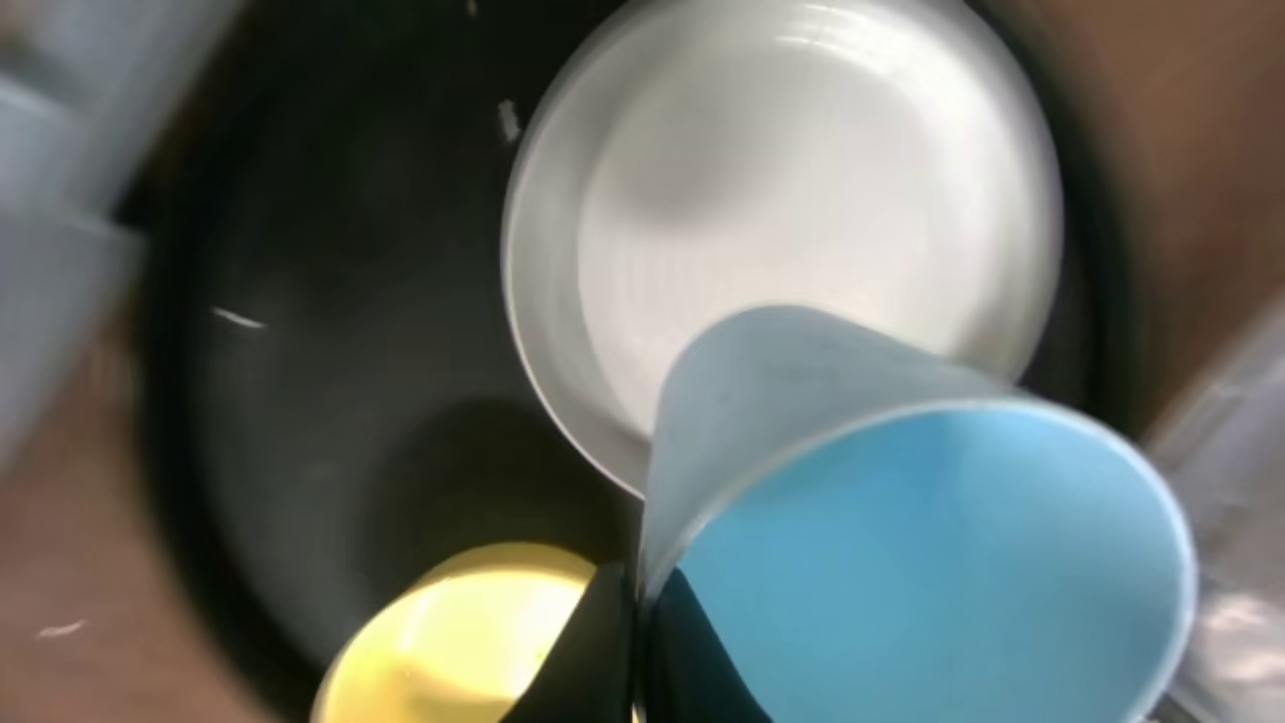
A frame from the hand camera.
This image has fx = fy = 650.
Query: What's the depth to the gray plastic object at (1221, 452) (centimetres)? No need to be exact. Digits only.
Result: 26
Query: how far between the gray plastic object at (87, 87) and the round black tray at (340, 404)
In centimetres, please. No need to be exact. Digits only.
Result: 12
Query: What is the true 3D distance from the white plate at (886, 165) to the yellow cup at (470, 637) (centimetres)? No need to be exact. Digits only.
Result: 24
